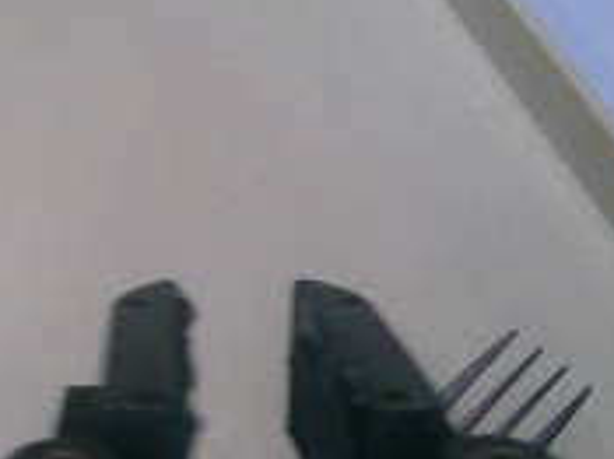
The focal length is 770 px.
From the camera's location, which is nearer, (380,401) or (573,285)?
(380,401)

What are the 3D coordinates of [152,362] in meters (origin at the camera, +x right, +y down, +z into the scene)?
(-0.018, 0.015, 0.086)

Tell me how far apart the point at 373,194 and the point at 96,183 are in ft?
0.22

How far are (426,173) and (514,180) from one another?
2.0 centimetres

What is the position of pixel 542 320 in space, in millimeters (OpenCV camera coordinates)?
(51, 21, 179)

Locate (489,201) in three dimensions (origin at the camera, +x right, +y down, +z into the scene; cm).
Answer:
(4.2, -0.6, 19.1)

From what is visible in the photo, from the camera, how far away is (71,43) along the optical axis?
0.680 feet

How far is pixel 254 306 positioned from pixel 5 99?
0.294 feet

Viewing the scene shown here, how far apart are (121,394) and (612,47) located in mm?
178

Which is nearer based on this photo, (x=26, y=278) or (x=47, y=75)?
(x=26, y=278)

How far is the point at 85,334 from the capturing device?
171 mm

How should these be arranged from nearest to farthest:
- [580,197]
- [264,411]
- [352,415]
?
[352,415], [264,411], [580,197]

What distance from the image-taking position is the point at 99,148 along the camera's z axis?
0.633 feet

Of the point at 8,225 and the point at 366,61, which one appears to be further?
the point at 366,61

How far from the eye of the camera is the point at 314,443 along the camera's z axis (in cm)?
9.1

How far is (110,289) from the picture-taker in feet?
0.58

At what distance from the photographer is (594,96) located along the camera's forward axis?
190 millimetres

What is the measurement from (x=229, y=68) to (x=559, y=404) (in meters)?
0.11

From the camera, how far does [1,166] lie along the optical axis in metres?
0.19

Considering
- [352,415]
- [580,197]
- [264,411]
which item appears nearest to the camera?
[352,415]

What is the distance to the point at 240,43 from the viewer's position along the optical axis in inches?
8.23

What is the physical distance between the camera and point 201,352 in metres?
0.17

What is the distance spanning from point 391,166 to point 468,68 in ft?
0.11
